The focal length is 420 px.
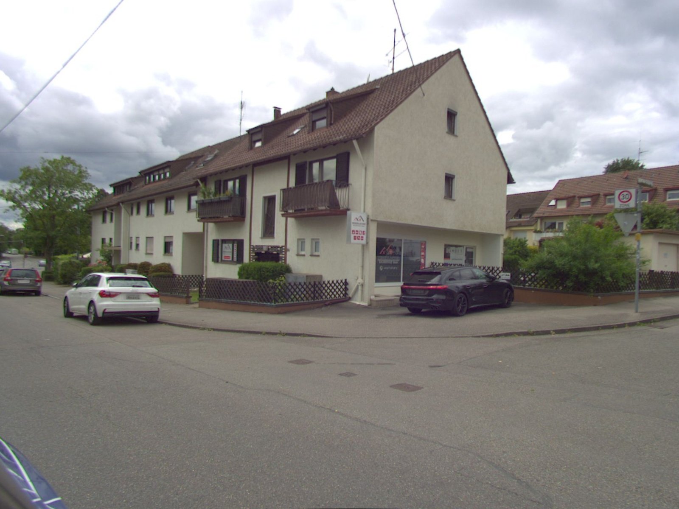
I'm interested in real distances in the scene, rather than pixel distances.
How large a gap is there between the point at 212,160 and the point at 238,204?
516 centimetres

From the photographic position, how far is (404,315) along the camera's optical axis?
1137 cm

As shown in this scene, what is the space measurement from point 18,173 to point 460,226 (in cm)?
4735

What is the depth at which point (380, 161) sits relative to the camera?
15325 mm

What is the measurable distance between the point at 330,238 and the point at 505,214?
10.4 m

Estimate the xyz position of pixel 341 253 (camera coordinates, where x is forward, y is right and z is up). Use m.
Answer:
(16.16, 0.10, 0.06)

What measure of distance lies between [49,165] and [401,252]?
41759 mm

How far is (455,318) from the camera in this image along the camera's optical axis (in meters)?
10.8

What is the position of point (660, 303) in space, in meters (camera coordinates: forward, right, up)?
(13.70, 10.67, -1.57)

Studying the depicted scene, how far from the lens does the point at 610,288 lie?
46.9 ft

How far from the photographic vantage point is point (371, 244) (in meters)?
15.2

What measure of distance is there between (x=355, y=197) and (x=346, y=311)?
4955 millimetres

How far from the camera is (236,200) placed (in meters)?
21.4

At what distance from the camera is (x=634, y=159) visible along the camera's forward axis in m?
63.6

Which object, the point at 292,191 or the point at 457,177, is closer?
the point at 292,191

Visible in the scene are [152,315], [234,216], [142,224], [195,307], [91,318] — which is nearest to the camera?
[91,318]

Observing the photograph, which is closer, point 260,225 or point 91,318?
point 91,318

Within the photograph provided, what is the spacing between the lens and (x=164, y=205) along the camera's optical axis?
3008cm

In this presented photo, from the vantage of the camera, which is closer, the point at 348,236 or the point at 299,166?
the point at 348,236

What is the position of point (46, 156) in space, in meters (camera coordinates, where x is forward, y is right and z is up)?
(44.70, -30.14, 9.81)

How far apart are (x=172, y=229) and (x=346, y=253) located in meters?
17.2

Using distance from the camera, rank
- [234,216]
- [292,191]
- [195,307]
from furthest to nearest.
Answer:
[234,216] > [292,191] > [195,307]

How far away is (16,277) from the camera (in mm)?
23100
